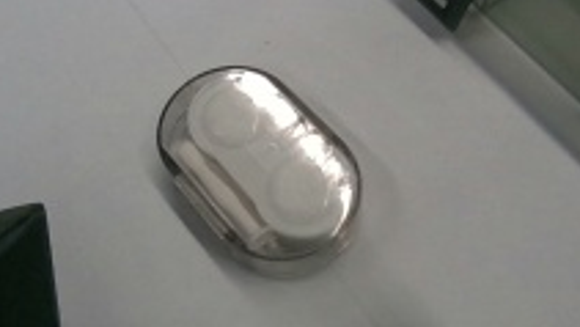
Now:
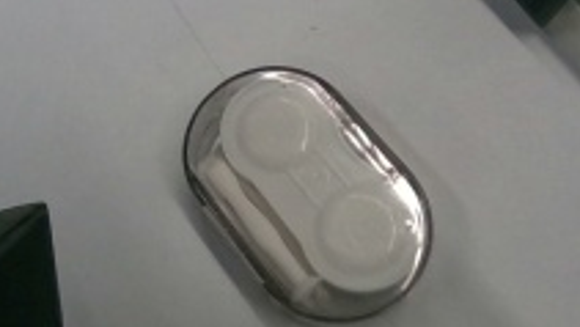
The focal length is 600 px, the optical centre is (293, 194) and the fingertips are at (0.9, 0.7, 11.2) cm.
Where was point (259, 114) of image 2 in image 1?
[219, 103]
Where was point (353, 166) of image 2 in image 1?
[295, 140]
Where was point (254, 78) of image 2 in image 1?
[215, 76]
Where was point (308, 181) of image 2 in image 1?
[260, 153]
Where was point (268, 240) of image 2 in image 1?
[227, 201]
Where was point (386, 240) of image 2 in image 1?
[322, 196]
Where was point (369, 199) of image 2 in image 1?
[309, 165]
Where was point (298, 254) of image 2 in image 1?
[252, 210]
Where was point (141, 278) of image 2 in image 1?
[124, 247]
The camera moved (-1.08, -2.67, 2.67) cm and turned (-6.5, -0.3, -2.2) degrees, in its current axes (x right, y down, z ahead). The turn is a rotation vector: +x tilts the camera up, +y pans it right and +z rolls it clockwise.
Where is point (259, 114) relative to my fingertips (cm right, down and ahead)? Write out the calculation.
Same point in image 1: (219, 103)
Lens distortion: small
Without the rotation = (219, 103) rotated by (6.5, 0.3, 2.2) degrees = (225, 29)
Parallax in y = 29 - 114 = -85 px
Pixels from centre = 29 - 194 = -165 px
Depth = (focal length * move down - pixels from centre * move ahead) / parallax = (600 * (-2.67) - (-165) * 2.67) / (-85) = (-1602 - (-440.55)) / (-85) = -1161.45 / (-85) = 13.7 cm
Right of the camera = (x - centre x) * depth / focal length = (259 - 293) * 13.7 / 600 = -0.8 cm
Down from the camera = (y - centre y) * depth / focal length = (114 - 194) * 13.7 / 600 = -1.8 cm
From the fingertips = (right, down, depth) - fingertips = (-0.8, -1.8, 13.7) - (0.9, 0.7, 11.2) = (-1.7, -2.5, 2.5) cm
Would the fingertips close on that exact spot? no
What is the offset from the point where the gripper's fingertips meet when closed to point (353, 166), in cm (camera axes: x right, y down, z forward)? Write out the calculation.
Same point in image 1: (295, 140)
Lens distortion: small
Without the rotation = (295, 140) rotated by (6.5, 0.3, 2.2) degrees = (302, 71)
Parallax in y = 71 - 166 = -95 px
Pixels from centre = 71 - 194 = -123 px
Depth = (focal length * move down - pixels from centre * move ahead) / parallax = (600 * (-2.67) - (-123) * 2.67) / (-95) = (-1602 - (-328.41)) / (-95) = -1273.59 / (-95) = 13.4 cm
Right of the camera = (x - centre x) * depth / focal length = (353 - 293) * 13.4 / 600 = 1.3 cm
Down from the camera = (y - centre y) * depth / focal length = (166 - 194) * 13.4 / 600 = -0.6 cm
From the fingertips = (right, down, depth) - fingertips = (1.3, -0.6, 13.4) - (0.9, 0.7, 11.2) = (0.4, -1.3, 2.2) cm
Would the fingertips close on that exact spot? no
